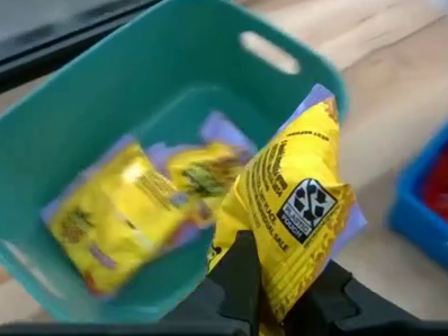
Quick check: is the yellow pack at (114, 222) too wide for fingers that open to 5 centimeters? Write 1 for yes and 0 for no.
1
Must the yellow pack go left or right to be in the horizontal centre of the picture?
Right.
